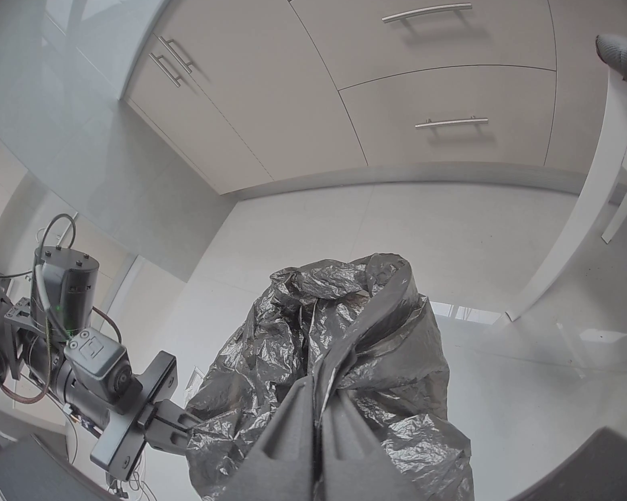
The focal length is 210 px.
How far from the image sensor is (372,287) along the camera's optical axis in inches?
6.58

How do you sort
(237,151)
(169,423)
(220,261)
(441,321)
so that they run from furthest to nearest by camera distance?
(220,261) → (237,151) → (441,321) → (169,423)

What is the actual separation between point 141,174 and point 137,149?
0.107 meters

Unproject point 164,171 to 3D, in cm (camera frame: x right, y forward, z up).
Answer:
(-64.0, 76.0, 35.4)

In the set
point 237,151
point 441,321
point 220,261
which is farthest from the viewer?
point 220,261

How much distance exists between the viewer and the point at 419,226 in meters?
0.502

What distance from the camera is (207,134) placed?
65.3 centimetres

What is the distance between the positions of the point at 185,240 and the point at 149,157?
404mm

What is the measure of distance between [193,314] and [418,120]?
3.163ft

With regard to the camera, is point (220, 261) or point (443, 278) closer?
point (443, 278)

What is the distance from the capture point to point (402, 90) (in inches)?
13.92

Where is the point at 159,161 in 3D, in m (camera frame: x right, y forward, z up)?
(-0.655, 0.735, 0.395)

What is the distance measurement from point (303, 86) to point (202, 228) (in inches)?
30.85

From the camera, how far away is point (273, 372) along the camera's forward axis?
15.9 centimetres

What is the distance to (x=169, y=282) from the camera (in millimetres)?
998

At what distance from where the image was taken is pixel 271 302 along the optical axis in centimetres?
22.0

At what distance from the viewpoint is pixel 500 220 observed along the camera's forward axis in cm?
40.0

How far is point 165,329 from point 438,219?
44.09 inches

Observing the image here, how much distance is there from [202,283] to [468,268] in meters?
0.931

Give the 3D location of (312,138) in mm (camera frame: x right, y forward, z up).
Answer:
(-2, 549, 314)

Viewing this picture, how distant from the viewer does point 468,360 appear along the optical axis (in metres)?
0.292

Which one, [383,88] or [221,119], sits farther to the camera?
[221,119]

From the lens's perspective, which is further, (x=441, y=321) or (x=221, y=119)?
(x=221, y=119)
